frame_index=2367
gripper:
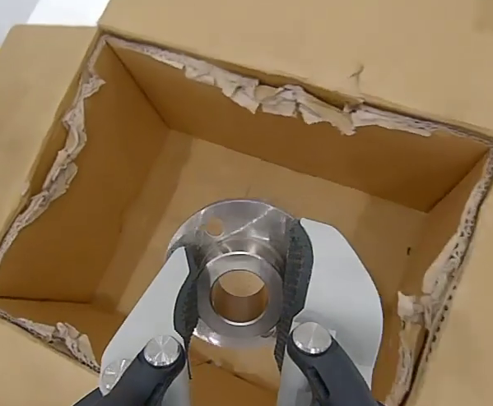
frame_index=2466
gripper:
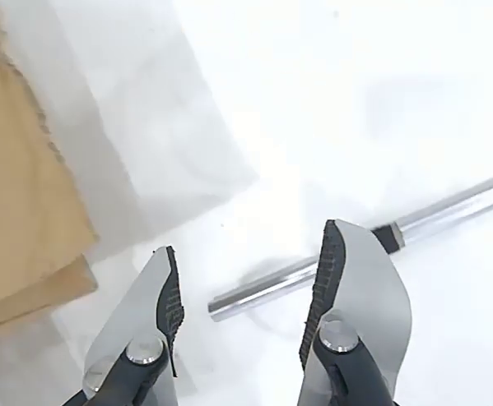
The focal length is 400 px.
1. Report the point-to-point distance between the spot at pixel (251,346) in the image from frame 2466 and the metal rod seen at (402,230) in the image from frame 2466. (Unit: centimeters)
Looks like 13.6 centimeters.
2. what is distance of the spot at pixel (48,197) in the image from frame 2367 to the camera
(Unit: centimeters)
About 31.1 centimeters from the camera.
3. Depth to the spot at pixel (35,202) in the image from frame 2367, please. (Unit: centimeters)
30.3 centimeters or so.
